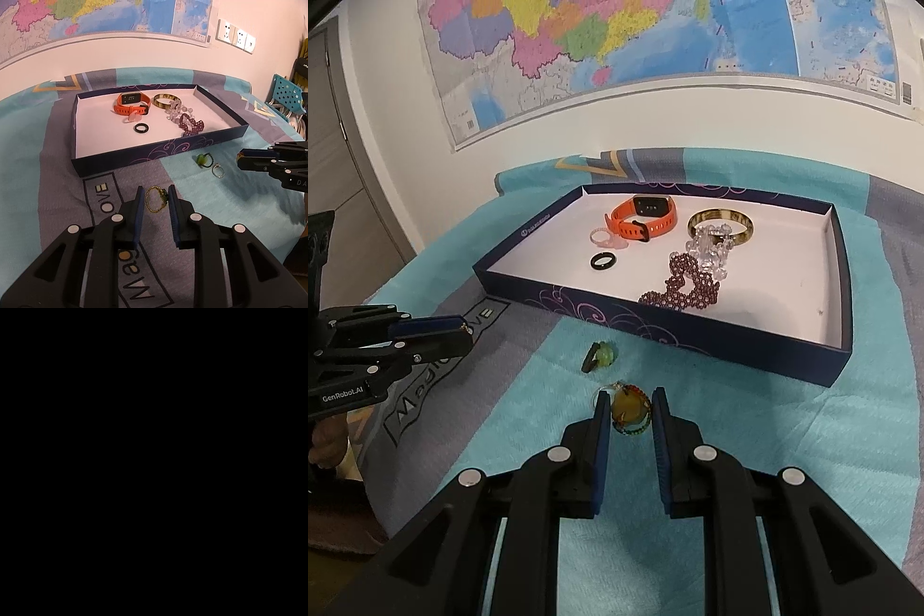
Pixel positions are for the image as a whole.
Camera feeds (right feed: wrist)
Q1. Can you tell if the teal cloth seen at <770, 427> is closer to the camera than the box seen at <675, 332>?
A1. Yes

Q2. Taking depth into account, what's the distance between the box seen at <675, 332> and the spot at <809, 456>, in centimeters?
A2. 10.0 centimeters

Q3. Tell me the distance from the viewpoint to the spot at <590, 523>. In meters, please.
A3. 0.107 meters

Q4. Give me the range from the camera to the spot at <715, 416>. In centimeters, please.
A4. 13.3 centimeters

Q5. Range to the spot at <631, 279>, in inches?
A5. 9.0 inches

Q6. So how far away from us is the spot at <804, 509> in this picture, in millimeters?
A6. 46 millimeters

